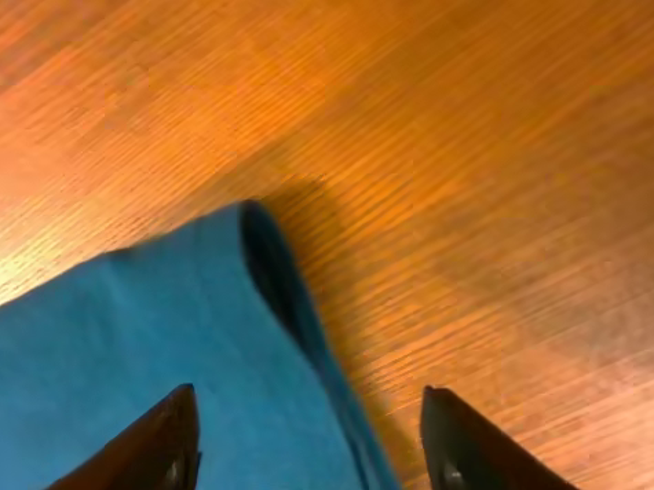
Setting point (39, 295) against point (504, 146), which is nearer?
point (504, 146)

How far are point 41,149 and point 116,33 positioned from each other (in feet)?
0.19

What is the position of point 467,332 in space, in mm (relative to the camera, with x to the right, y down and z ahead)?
(50, 31, 160)

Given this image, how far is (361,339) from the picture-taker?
0.17 m

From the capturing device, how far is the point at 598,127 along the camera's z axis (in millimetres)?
151

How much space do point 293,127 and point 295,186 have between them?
22mm

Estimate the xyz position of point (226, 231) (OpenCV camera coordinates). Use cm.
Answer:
(-3.4, -0.4, 15.2)

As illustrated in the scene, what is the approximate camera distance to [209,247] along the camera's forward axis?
0.15m

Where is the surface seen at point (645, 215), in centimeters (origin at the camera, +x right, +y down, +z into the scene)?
(10.6, -1.0, 14.9)

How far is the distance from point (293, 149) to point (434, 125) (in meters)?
0.05

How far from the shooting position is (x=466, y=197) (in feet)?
0.52

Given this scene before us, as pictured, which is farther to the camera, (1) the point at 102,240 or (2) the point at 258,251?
(1) the point at 102,240

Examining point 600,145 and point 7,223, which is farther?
point 7,223

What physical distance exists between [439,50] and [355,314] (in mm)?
100

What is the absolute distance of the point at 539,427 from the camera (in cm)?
15.7

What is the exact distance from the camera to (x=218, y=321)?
161 millimetres

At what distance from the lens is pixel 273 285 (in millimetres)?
165

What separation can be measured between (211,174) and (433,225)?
8.7 cm

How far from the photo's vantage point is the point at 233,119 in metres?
0.17

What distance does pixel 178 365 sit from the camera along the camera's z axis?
171 mm

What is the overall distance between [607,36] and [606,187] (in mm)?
51
